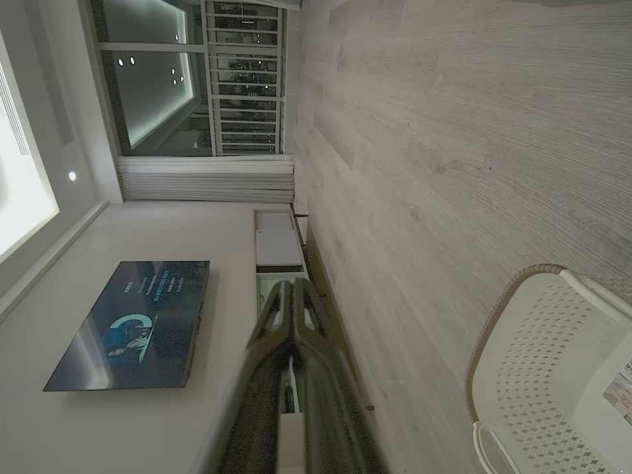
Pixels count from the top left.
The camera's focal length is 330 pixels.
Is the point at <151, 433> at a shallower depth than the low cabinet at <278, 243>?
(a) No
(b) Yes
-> b
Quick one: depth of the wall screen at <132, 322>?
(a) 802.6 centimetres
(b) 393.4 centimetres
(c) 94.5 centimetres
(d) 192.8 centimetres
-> d
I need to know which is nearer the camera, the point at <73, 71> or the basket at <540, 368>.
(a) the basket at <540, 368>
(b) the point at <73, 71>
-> a
